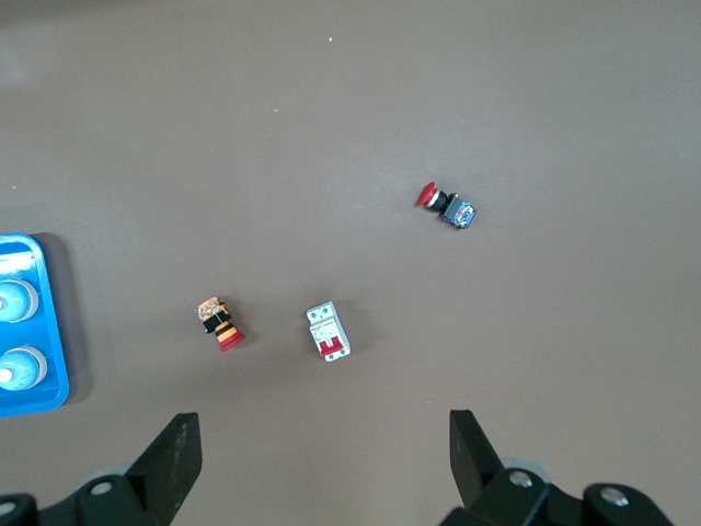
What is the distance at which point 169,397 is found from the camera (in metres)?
0.647

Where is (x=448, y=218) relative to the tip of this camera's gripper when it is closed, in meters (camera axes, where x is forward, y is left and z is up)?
(0.437, -0.146, 0.125)

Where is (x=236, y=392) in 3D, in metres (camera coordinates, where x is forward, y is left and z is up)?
(0.646, 0.179, -0.196)

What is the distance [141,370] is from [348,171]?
0.436 metres

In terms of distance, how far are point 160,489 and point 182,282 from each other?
1.818 ft

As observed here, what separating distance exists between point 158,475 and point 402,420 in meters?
0.579

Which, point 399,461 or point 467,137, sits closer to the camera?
point 467,137

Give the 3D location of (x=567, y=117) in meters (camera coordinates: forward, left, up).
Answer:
(0.613, -0.313, 0.214)

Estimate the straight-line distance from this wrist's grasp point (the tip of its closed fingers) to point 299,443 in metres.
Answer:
0.540

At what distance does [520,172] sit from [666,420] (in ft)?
1.463

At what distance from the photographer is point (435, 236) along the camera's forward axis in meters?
0.628

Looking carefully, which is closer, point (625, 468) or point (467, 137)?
point (467, 137)

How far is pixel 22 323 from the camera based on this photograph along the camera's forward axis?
63.6 centimetres

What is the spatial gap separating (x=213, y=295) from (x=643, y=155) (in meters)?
0.670

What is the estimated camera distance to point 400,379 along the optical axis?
64.5 centimetres

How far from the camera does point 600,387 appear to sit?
2.116 feet

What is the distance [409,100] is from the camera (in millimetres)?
611

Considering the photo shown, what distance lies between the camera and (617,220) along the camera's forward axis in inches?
24.61

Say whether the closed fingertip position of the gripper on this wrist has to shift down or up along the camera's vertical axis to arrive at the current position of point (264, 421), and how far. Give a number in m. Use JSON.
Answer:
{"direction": "down", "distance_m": 0.181}

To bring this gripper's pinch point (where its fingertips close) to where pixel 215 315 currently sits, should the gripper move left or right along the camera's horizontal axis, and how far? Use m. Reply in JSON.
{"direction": "left", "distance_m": 0.187}

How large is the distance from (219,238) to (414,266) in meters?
0.292

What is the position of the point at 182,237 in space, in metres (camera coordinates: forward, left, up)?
(0.627, 0.253, 0.041)

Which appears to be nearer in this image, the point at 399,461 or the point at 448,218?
the point at 448,218

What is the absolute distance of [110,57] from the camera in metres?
0.607

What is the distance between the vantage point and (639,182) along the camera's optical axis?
0.621 meters
